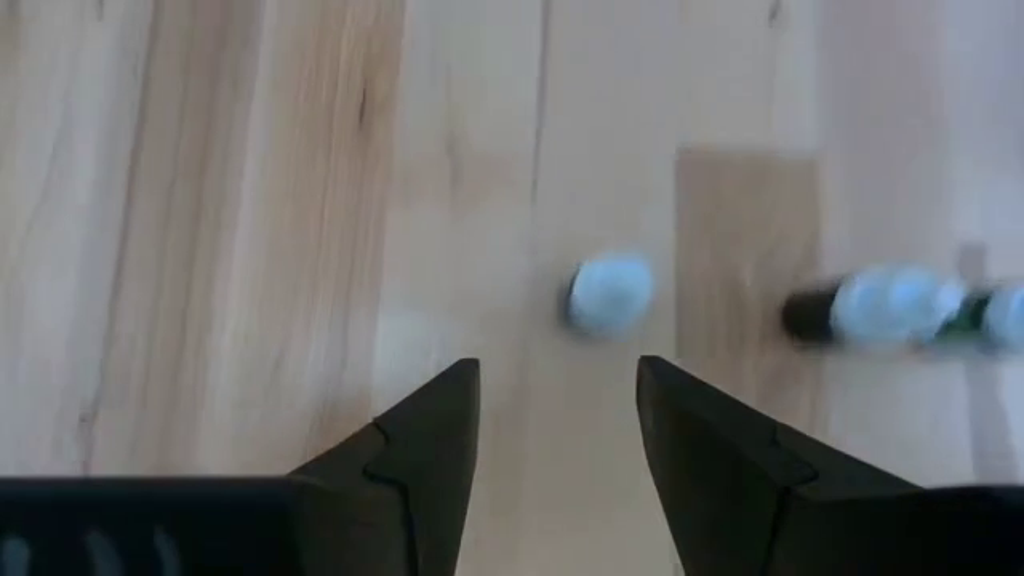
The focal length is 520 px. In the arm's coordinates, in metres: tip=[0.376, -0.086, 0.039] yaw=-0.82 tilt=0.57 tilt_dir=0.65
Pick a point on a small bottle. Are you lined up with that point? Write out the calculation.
Small bottle: pixel (890, 304)
Where the gripper would land: (542, 390)
Offset right in the image ≈ 0.077 m
Offset up in the image ≈ 0.018 m
Image right, in the arm's axes = (cos(yaw), sin(yaw)) = (cos(-0.82), sin(-0.82)) = (0.682, -0.731)
Image up, in the arm's axes = (-sin(yaw), cos(yaw)) = (0.731, 0.682)
Move = offset right * image right + offset up * image up = 0.077 * (0.682, -0.731) + 0.018 * (0.731, 0.682) = (0.066, -0.044) m
New position = tip + move = (0.376, -0.086) + (0.066, -0.044) = (0.442, -0.130) m
Distance to move = sqrt(0.066^2 + (-0.044)^2) = 0.079 m
Lined up (within 0.02 m)? 0.079 >= 0.02, so no
